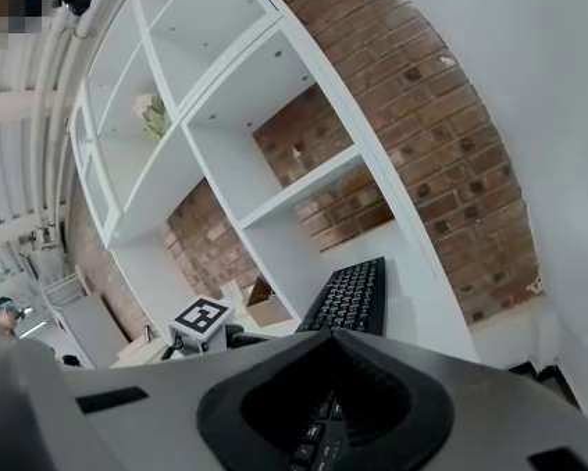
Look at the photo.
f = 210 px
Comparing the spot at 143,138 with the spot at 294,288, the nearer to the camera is the spot at 294,288.
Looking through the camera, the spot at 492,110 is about 32.8cm away.
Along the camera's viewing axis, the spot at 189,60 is 47.9cm out.
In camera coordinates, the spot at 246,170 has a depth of 49.7cm.
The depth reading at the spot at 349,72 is 48.8cm.
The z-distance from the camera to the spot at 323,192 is 64.0cm.
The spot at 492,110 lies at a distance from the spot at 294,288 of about 65.7cm.
